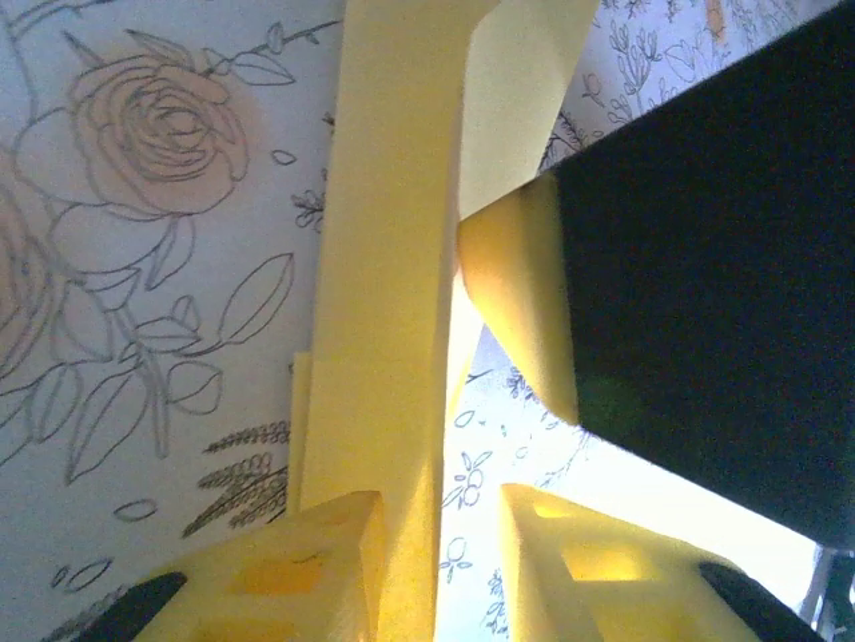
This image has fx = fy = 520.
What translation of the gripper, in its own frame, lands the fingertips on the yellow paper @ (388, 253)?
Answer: Left by 11 millimeters / up by 38 millimeters / forward by 33 millimeters.
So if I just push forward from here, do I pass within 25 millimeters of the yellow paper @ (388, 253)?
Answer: No.
